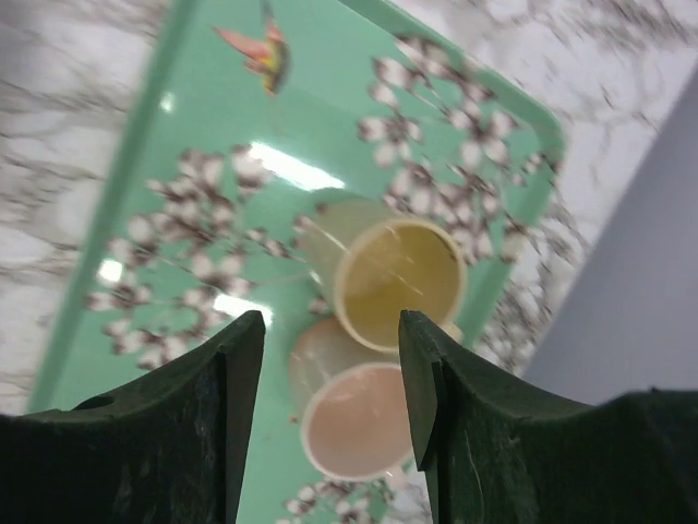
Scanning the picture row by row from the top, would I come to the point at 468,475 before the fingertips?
No.
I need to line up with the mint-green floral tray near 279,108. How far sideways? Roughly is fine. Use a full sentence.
The off-center distance of the mint-green floral tray near 279,108 from the gripper centerline is 4 cm to the left.
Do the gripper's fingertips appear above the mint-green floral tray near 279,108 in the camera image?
No.
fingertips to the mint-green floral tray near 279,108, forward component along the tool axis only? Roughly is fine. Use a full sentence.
Only counting the approach direction, the mint-green floral tray near 279,108 is forward of the fingertip plane by 19 cm.
